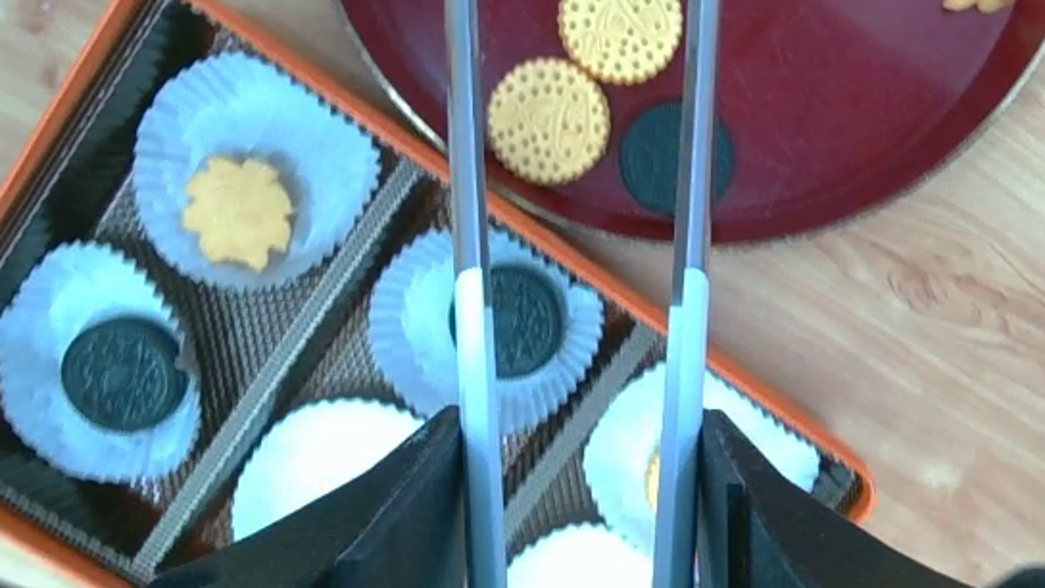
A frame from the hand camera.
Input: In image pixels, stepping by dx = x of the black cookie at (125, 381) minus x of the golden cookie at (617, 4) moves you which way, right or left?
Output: left
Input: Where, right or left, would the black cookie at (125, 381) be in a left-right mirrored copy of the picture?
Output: right
